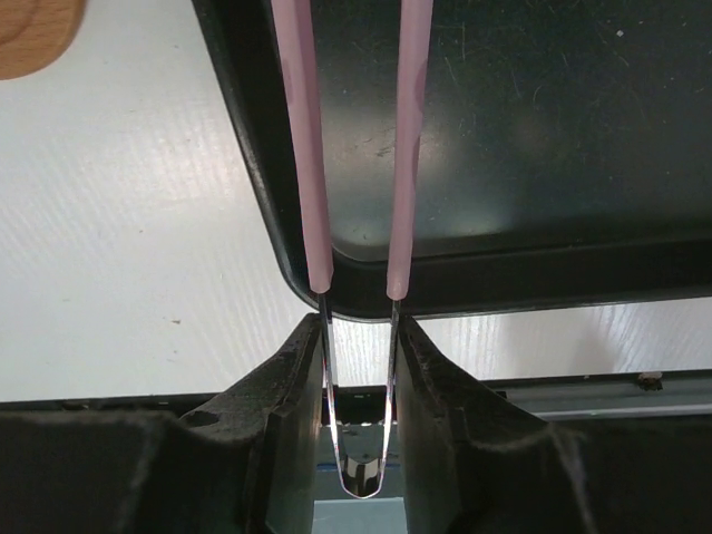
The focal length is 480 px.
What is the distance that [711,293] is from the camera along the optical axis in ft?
0.680

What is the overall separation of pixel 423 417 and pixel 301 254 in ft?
0.441

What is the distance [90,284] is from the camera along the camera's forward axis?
243 mm

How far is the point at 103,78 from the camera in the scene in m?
0.172

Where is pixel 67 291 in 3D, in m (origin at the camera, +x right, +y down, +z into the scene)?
(-0.147, 0.012, 0.247)

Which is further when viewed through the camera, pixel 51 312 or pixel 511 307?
pixel 51 312

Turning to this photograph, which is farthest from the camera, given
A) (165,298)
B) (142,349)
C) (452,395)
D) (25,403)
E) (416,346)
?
(25,403)

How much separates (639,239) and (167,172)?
0.210 metres

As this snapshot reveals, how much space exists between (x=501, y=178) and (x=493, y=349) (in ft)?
0.381

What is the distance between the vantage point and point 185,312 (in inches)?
10.13

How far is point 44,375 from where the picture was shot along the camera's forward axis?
29.9cm

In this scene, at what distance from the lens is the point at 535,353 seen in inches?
10.94

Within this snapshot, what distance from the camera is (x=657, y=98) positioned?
0.172 m

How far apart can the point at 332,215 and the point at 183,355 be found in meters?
0.137

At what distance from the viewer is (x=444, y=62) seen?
16.5 centimetres

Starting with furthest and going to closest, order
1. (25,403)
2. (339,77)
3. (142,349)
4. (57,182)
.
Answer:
(25,403) > (142,349) > (57,182) > (339,77)

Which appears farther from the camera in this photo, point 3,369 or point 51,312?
point 3,369

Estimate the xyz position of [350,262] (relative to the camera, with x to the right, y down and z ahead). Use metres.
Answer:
(-0.003, -0.002, 0.228)

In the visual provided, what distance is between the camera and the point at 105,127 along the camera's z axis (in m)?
0.185

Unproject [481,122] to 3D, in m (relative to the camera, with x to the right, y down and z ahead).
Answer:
(0.047, -0.055, 0.180)

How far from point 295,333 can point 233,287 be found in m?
0.130

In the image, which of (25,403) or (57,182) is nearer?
(57,182)

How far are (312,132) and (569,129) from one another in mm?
119
